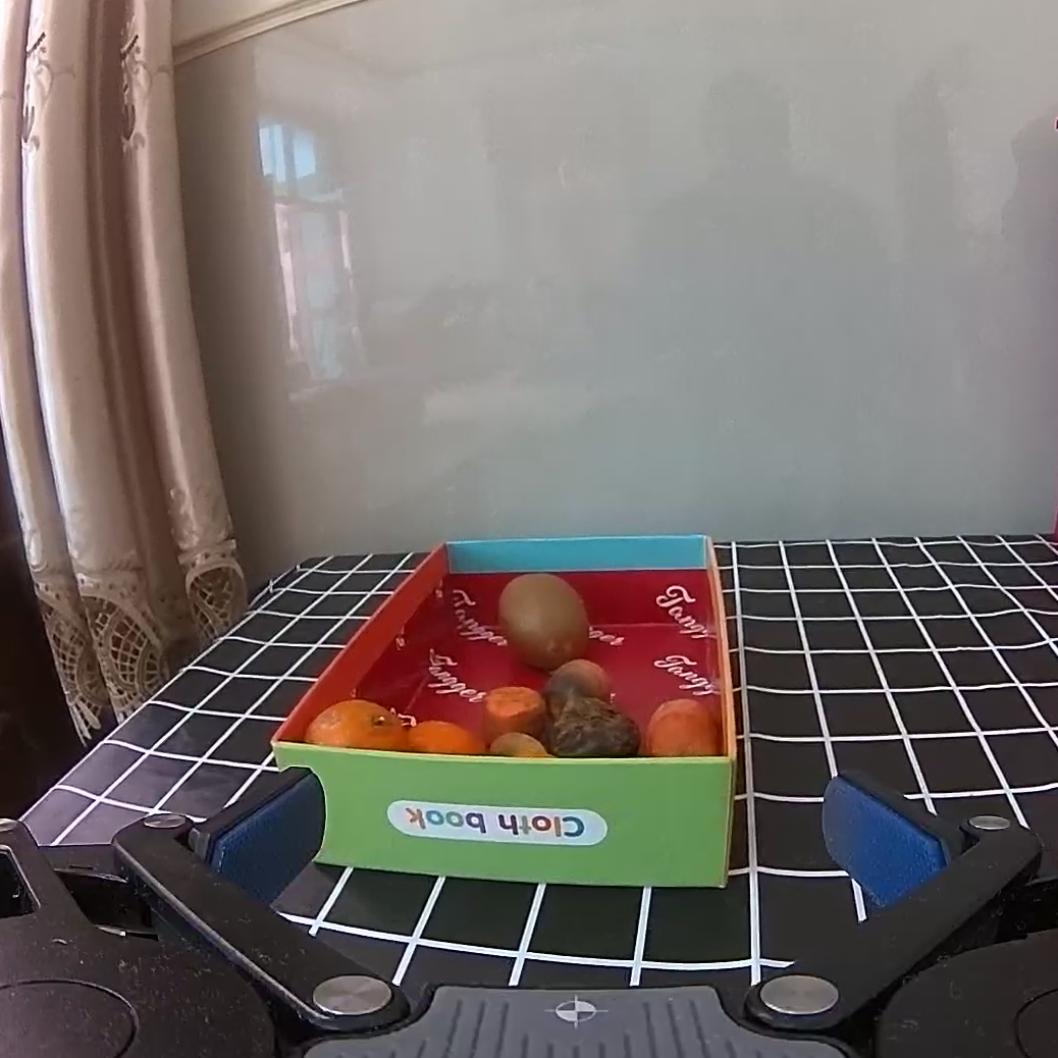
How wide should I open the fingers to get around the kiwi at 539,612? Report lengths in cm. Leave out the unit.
5.0
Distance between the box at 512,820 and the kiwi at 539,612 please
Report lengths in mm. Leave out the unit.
173
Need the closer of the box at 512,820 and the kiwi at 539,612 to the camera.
box
